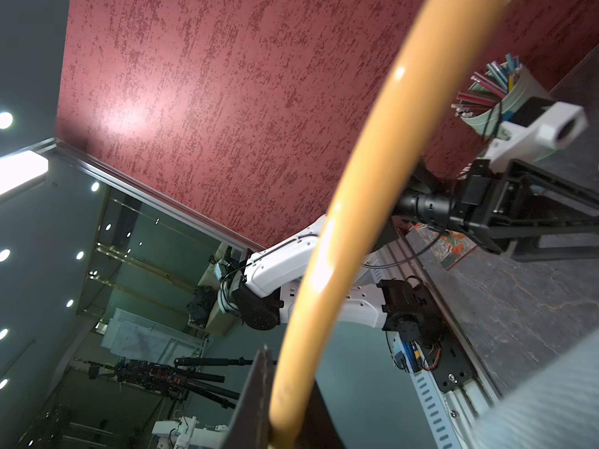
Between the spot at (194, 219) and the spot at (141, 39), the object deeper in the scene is the spot at (194, 219).
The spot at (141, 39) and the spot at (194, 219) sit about 16.3 inches from each other.
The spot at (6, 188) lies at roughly 17.3 inches from the camera.
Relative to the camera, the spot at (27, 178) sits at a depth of 18.7 inches.
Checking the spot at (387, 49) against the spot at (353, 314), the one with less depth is the spot at (353, 314).
